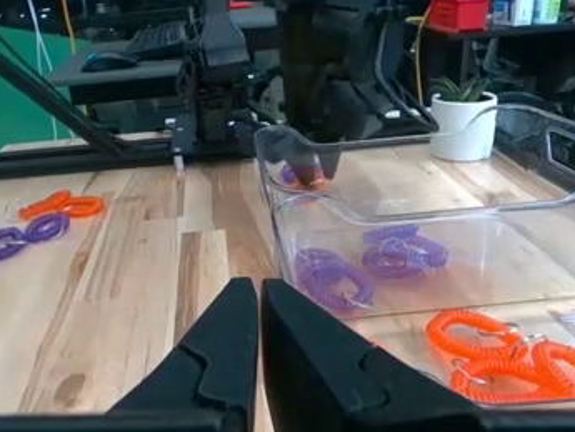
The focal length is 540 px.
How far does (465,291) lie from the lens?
1.357 feet

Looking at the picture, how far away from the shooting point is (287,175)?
55.6cm

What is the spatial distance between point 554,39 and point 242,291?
3.16m

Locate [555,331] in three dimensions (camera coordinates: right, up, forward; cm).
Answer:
(17.8, -7.7, 39.4)

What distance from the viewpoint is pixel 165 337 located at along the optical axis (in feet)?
1.26

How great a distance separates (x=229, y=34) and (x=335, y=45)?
0.24 meters

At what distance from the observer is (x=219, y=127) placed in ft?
2.42

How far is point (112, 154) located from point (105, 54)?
56.2cm

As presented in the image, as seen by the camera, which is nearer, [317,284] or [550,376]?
[550,376]

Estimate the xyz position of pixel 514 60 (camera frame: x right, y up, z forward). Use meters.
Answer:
(1.140, 0.795, 2.941)

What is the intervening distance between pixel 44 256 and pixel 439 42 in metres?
2.62

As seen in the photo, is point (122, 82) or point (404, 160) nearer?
point (404, 160)

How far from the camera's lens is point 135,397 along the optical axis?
6.0cm

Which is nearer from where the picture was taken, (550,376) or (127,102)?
(550,376)

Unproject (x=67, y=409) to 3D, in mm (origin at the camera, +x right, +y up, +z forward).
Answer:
(-136, -120, 320)

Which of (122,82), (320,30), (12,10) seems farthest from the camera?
(12,10)

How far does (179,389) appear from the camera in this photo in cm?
6.2

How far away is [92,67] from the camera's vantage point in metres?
1.10

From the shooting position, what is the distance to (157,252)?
50.3 cm

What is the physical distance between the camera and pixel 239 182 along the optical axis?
667 mm

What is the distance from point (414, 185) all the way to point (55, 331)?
0.42 m

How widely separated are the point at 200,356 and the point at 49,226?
0.54 m

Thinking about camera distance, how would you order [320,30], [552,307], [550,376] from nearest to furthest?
[550,376], [552,307], [320,30]
